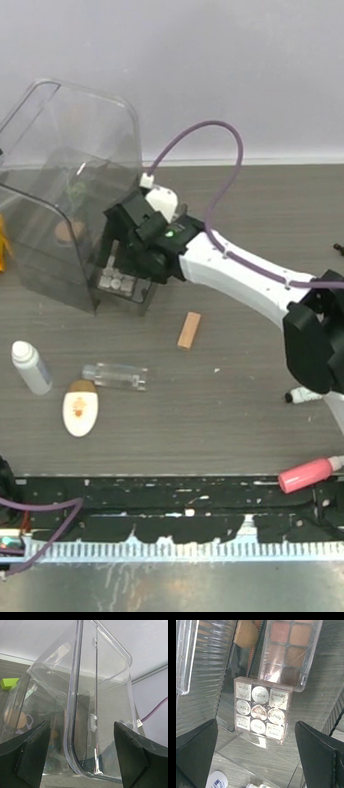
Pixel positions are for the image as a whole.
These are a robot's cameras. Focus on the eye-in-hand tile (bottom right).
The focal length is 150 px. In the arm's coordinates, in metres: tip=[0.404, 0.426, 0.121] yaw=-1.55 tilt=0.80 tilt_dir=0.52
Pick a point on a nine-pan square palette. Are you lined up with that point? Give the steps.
Nine-pan square palette: at (261, 710)
Going straight down, the gripper lands at: (265, 718)
Error right in the image ≈ -0.005 m
Error up in the image ≈ 0.009 m
Image right, in the arm's axes = (cos(yaw), sin(yaw)) = (cos(-1.55), sin(-1.55)) = (0.021, -1.000)
Image up, in the arm's axes = (-sin(yaw), cos(yaw)) = (1.000, 0.021)
Move = error right × image right + error up × image up = -0.005 × (0.021, -1.000) + 0.009 × (1.000, 0.021) = (0.009, 0.005) m
New position = tip + move = (0.404, 0.426) + (0.009, 0.005) = (0.413, 0.431) m
Length of the move = √(0.009² + 0.005²) = 0.010 m
Lined up (within 0.02 m)? 0.010 < 0.02, so yes
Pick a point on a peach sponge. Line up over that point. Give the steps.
Peach sponge: at (246, 634)
Going straight down, the gripper lands at: (265, 718)
Error right in the image ≈ -0.032 m
Error up in the image ≈ 0.096 m
Image right, in the arm's axes = (cos(yaw), sin(yaw)) = (cos(-1.55), sin(-1.55)) = (0.021, -1.000)
Image up, in the arm's axes = (-sin(yaw), cos(yaw)) = (1.000, 0.021)
Move = error right × image right + error up × image up = -0.032 × (0.021, -1.000) + 0.096 × (1.000, 0.021) = (0.095, 0.034) m
New position = tip + move = (0.404, 0.426) + (0.095, 0.034) = (0.499, 0.460) m
Length of the move = √(0.095² + 0.034²) = 0.101 m
Lined up before moving (within 0.02 m)? 0.101 ≥ 0.02, so no
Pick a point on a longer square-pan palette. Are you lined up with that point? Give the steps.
Longer square-pan palette: at (289, 648)
Going straight down, the gripper lands at: (265, 718)
Error right in the image ≈ 0.021 m
Error up in the image ≈ 0.075 m
Image right, in the arm's axes = (cos(yaw), sin(yaw)) = (cos(-1.55), sin(-1.55)) = (0.021, -1.000)
Image up, in the arm's axes = (-sin(yaw), cos(yaw)) = (1.000, 0.021)
Move = error right × image right + error up × image up = 0.021 × (0.021, -1.000) + 0.075 × (1.000, 0.021) = (0.075, -0.019) m
New position = tip + move = (0.404, 0.426) + (0.075, -0.019) = (0.479, 0.407) m
Length of the move = √(0.075² + (-0.019)²) = 0.077 m
Lined up (within 0.02 m)? 0.077 ≥ 0.02, so no
